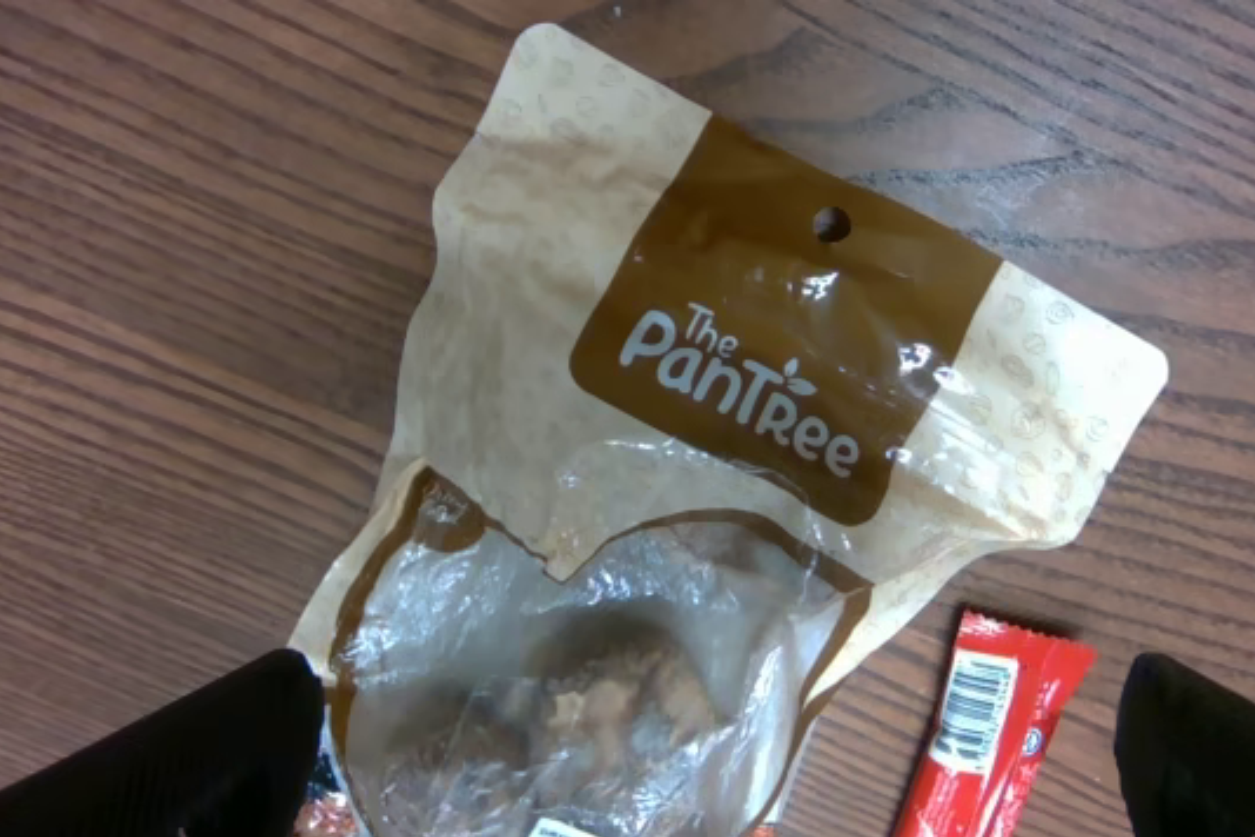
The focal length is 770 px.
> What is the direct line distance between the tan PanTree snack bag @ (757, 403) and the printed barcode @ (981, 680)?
0.096 m
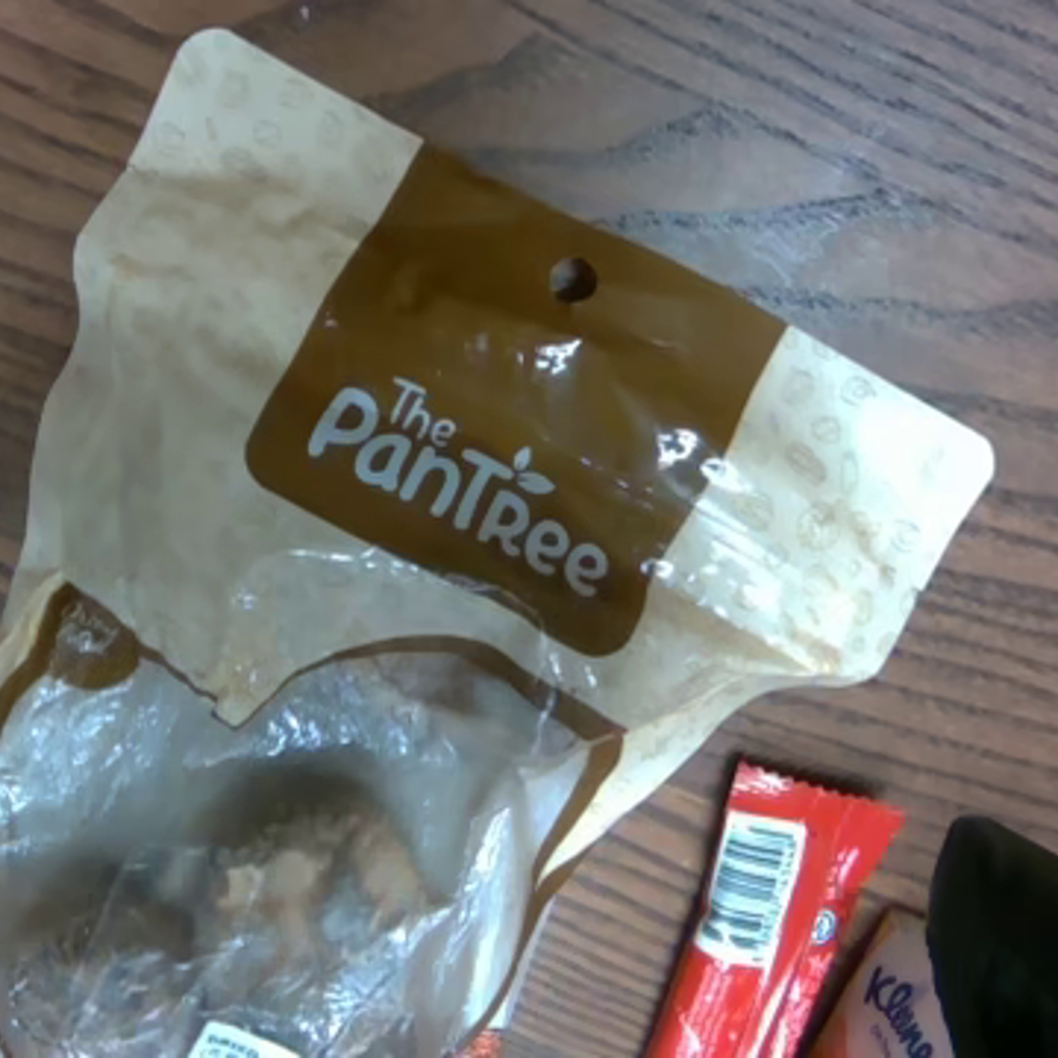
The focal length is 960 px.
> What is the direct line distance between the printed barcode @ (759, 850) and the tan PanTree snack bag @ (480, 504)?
0.096 m
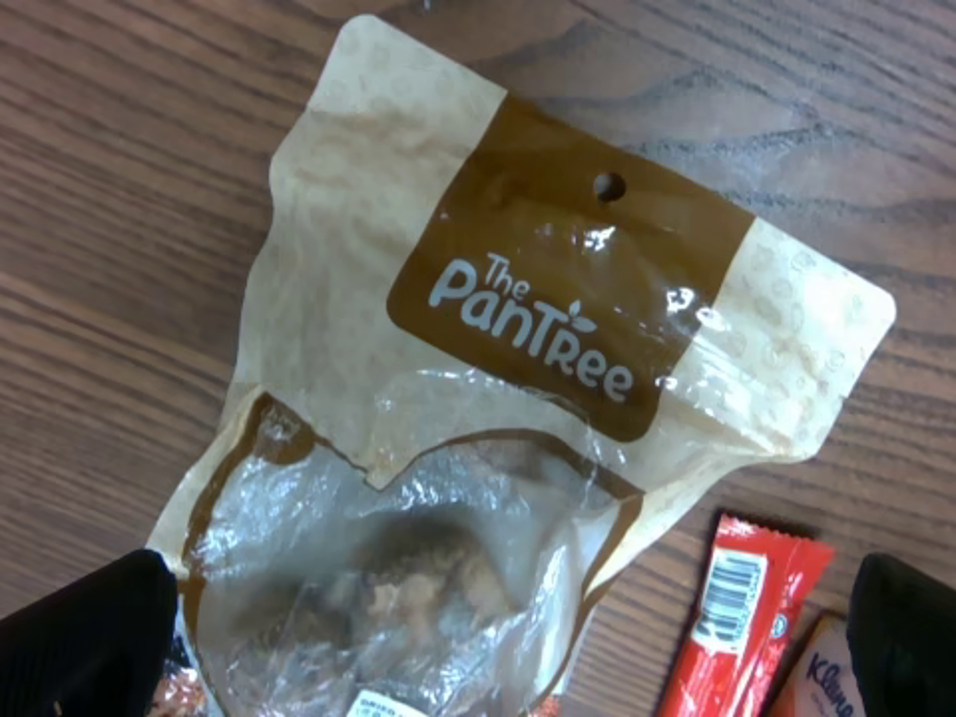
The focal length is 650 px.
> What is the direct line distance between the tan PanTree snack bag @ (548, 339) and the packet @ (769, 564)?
0.099 m
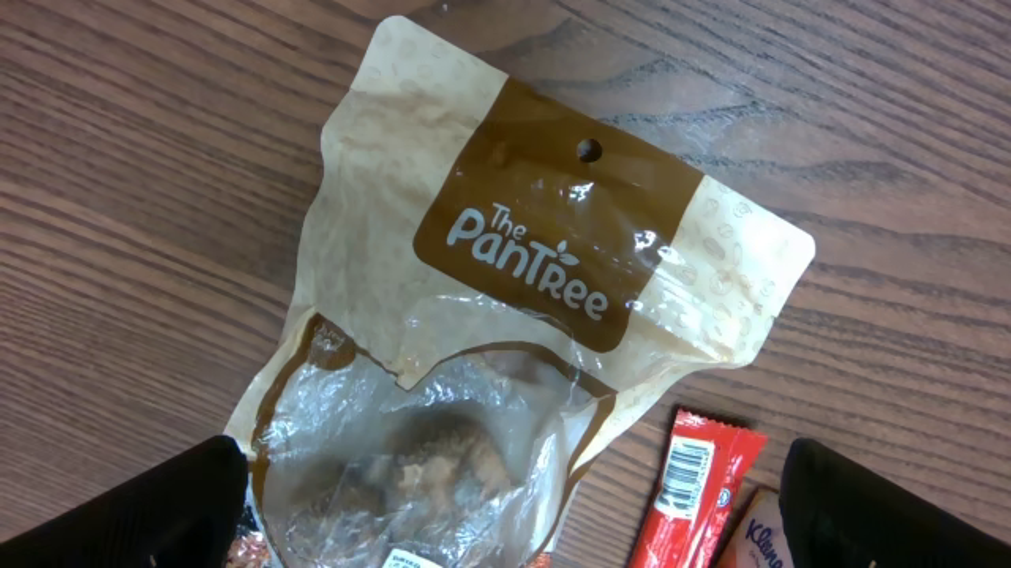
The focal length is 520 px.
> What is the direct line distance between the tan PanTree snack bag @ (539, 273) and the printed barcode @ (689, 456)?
0.095 m
